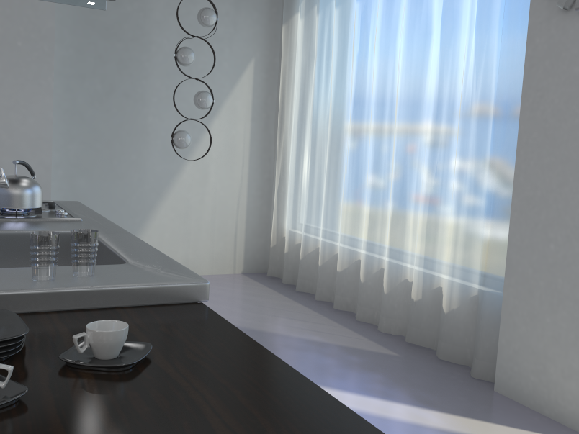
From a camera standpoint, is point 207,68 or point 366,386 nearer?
point 366,386

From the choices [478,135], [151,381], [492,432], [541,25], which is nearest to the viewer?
[151,381]

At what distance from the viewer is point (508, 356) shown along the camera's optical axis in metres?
3.46

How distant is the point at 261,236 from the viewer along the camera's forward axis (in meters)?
6.51

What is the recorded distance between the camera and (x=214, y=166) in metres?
6.19

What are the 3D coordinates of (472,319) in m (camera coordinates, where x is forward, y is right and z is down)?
(3.88, 1.12, 0.63)

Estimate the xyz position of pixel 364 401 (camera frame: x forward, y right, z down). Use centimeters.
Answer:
(331, 39, 96)

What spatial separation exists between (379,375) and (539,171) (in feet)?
4.79

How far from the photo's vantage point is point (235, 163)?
628cm

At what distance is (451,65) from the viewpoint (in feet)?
13.2

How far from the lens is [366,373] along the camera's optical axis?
3724 millimetres

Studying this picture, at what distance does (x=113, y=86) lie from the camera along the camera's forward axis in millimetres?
5681

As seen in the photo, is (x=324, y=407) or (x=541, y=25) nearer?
(x=324, y=407)

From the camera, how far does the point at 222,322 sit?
5.04ft

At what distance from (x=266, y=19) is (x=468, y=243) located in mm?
3436

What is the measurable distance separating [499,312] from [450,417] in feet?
2.52

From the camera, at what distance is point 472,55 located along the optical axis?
12.4 feet

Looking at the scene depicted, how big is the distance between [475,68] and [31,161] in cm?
313

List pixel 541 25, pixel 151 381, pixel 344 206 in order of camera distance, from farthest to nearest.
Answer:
pixel 344 206, pixel 541 25, pixel 151 381

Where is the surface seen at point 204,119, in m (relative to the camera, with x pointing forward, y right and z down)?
(6.09, -0.80, -0.93)

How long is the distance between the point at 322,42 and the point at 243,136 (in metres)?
1.33

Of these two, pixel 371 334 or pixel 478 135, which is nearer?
pixel 478 135

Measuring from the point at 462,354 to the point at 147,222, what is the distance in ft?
10.6
